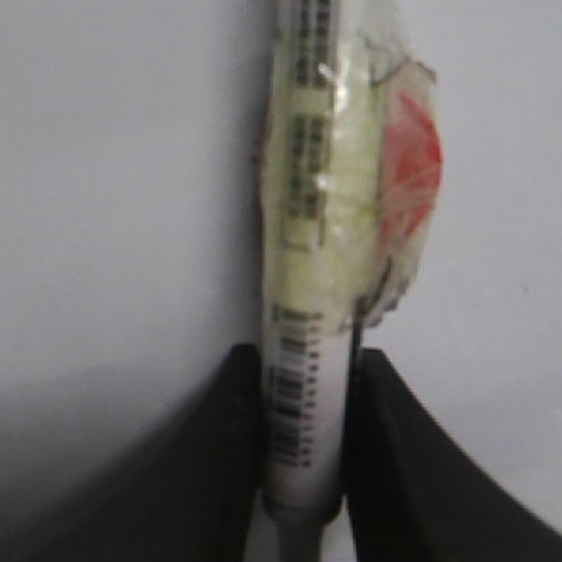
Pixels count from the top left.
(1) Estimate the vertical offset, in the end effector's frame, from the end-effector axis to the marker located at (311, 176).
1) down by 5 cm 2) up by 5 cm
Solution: 2
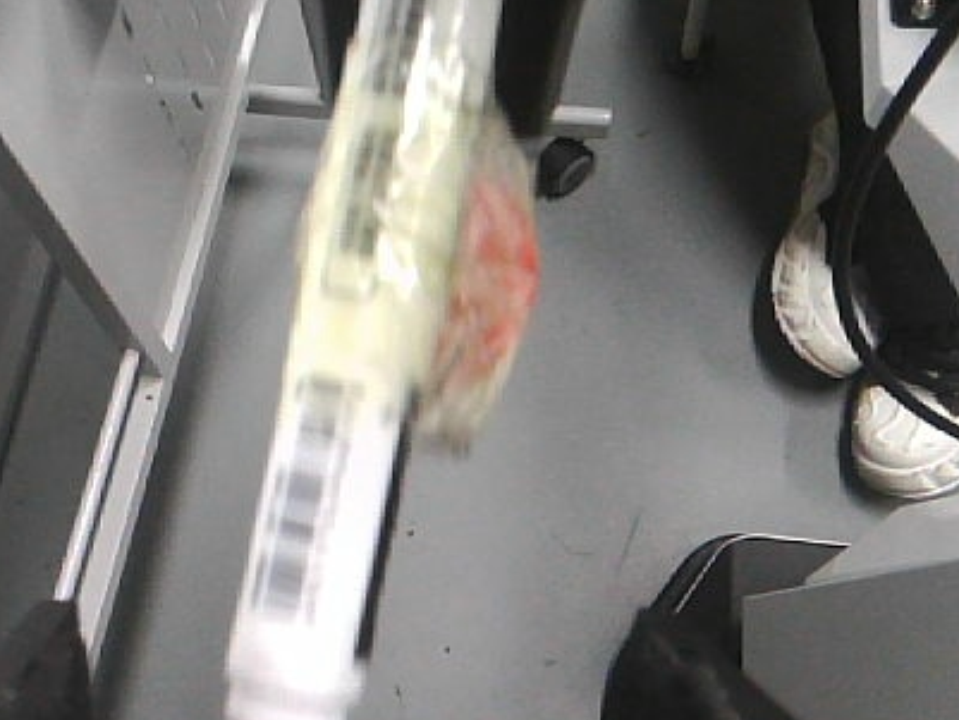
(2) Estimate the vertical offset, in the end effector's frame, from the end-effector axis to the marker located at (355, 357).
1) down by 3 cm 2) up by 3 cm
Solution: 2
